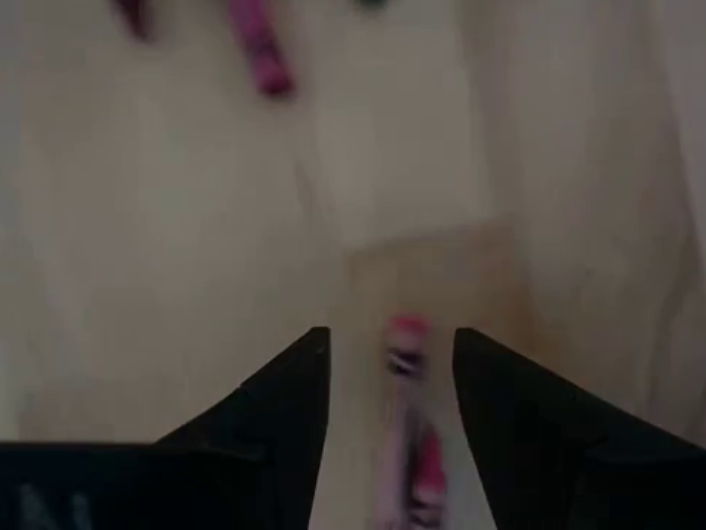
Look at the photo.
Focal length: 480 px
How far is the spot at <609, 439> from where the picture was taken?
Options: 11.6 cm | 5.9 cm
5.9 cm
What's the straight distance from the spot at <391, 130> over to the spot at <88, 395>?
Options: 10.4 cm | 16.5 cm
10.4 cm
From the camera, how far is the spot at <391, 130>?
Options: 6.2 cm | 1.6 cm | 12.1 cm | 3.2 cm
12.1 cm
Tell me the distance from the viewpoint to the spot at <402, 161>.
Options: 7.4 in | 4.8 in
4.8 in
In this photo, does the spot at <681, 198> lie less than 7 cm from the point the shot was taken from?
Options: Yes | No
No
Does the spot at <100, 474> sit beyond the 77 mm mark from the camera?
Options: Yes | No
No
